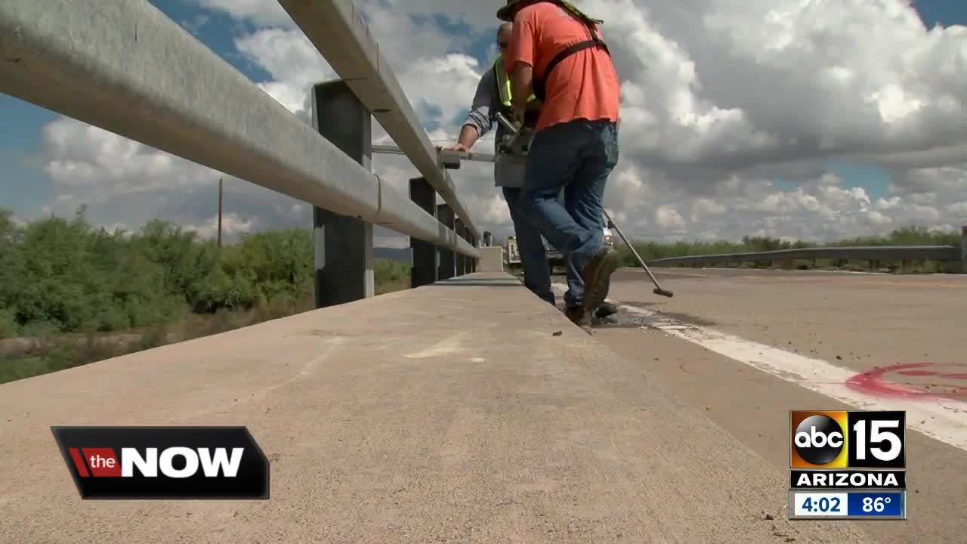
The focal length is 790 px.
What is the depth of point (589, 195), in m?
3.635
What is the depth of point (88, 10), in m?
1.636
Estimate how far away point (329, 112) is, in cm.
366.2
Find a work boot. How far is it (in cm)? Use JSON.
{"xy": [598, 277], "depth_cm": 322.5}
